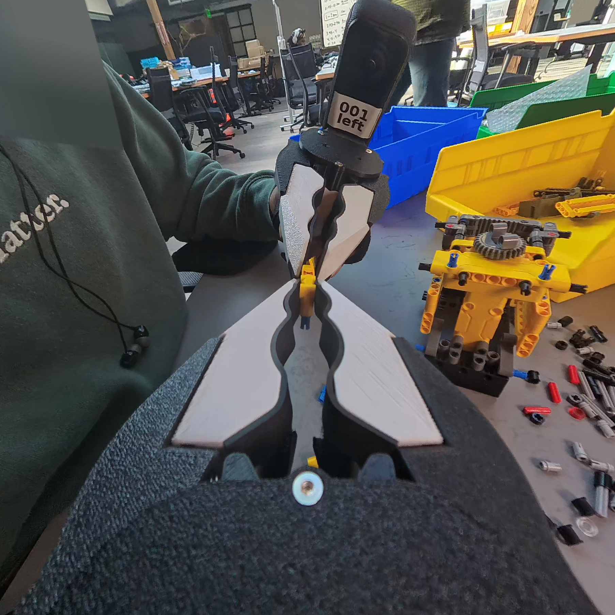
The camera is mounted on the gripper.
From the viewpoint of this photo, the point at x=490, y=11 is 361.6 cm away.
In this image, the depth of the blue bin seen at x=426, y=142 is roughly 42.9 cm.
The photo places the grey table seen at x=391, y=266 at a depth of 34.9 cm.
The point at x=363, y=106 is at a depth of 21.4 cm.
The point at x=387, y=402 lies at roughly 7.2 cm from the camera.
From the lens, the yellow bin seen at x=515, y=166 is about 38.1 cm away.
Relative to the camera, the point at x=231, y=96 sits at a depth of 437.7 cm.
